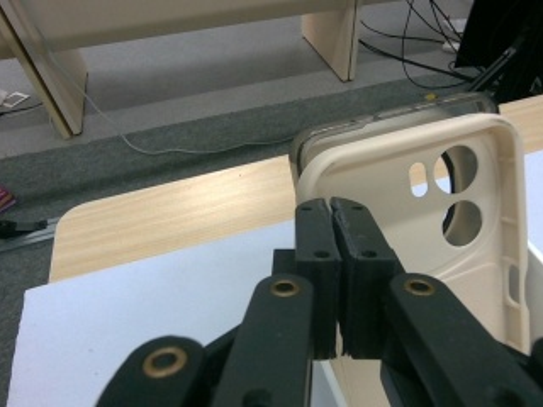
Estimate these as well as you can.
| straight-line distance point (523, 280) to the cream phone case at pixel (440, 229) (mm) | 42 |
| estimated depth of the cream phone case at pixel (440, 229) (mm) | 132 |
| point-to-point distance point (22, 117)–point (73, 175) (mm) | 529 |
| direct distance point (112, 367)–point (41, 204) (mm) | 1293 |
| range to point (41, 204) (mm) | 1312 |
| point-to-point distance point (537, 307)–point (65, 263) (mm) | 317 |
